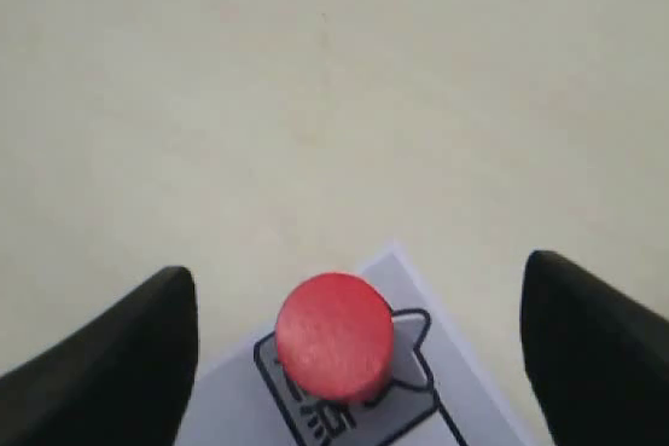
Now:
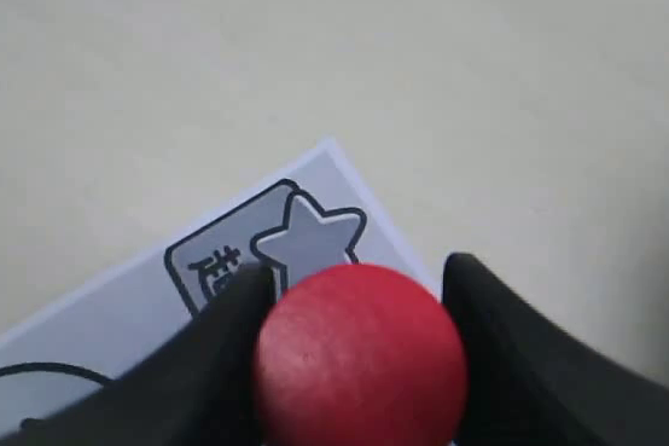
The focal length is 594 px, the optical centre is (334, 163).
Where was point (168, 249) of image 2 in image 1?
[257, 344]
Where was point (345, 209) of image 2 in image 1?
[413, 310]
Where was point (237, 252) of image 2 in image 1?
hidden
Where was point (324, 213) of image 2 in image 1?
[393, 312]
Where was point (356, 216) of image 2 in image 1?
[422, 318]
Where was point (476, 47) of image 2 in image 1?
[526, 152]
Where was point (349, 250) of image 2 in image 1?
[416, 349]
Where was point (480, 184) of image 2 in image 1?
hidden
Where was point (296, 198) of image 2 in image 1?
hidden
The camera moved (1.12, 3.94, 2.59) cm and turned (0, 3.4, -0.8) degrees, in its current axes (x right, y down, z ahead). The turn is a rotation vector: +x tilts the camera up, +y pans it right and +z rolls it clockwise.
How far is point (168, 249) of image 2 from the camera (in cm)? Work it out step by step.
Same point in image 1: (257, 344)
Lens distortion: small
Corrected for the turn = (257, 344) rotated by (0, -3.4, 0.8) degrees = (218, 344)
Parallax in y = 344 - 249 = 95 px
Pixels from centre = 344 - 163 = 181 px
Depth = (focal length * move down - pixels from centre * move ahead) / parallax = (594 * 3.94 - 181 * 2.59) / 95 = (2340.36 - 468.79) / 95 = 1871.57 / 95 = 19.7 cm
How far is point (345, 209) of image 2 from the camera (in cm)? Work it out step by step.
Same point in image 1: (413, 310)
Lens distortion: small
Corrected for the turn = (413, 310) rotated by (0, -3.4, 0.8) degrees = (375, 310)
Parallax in y = 310 - 209 = 101 px
Pixels from centre = 310 - 163 = 147 px
Depth = (focal length * move down - pixels from centre * move ahead) / parallax = (594 * 3.94 - 147 * 2.59) / 101 = (2340.36 - 380.73) / 101 = 1959.63 / 101 = 19.4 cm
